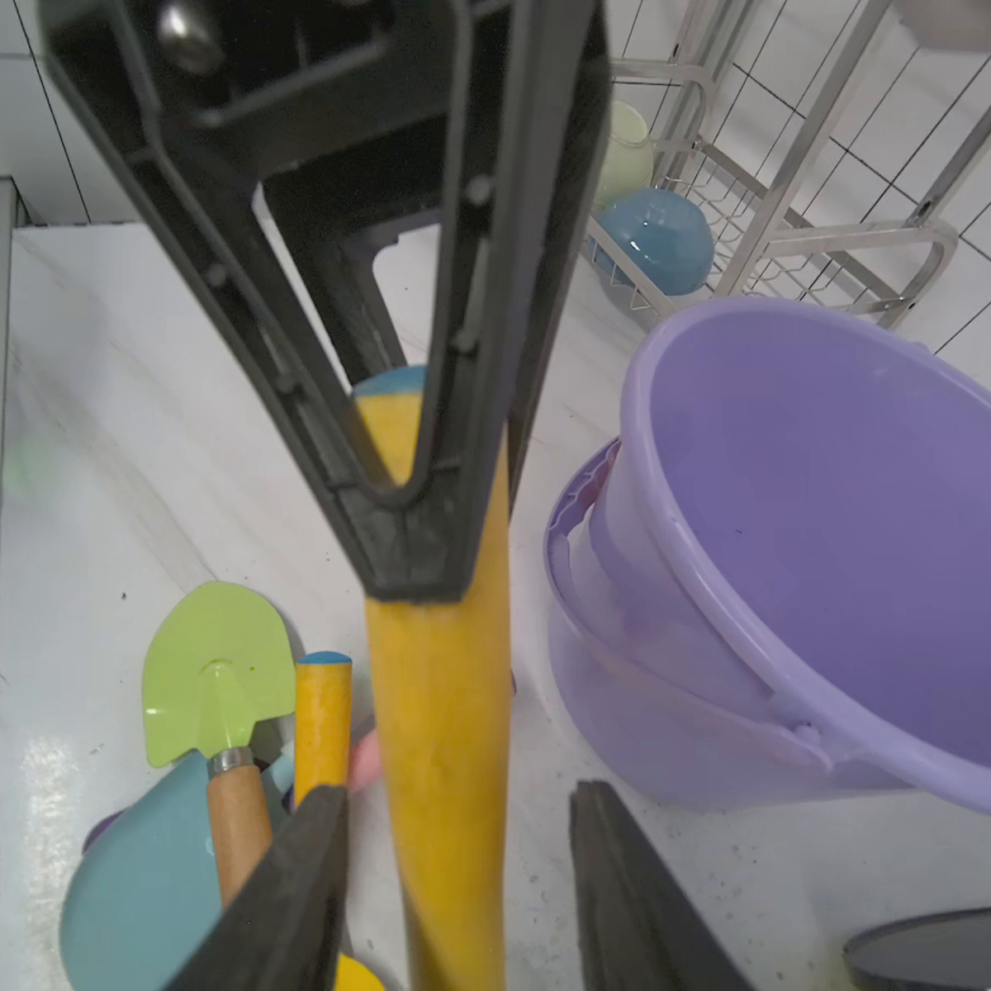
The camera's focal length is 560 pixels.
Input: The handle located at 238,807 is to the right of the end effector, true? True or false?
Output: False
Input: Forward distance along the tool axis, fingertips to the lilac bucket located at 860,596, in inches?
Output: 7.7 inches
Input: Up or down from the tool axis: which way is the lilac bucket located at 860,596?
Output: Down
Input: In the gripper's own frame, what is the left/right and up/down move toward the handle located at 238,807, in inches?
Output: 3.7 inches left, then 4.9 inches down
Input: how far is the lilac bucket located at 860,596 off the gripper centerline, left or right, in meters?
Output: 0.225 meters right
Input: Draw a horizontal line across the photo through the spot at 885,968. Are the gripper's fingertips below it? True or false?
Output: False
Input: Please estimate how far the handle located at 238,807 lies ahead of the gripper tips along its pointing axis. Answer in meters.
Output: 0.091 meters
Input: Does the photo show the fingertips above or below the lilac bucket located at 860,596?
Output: Below
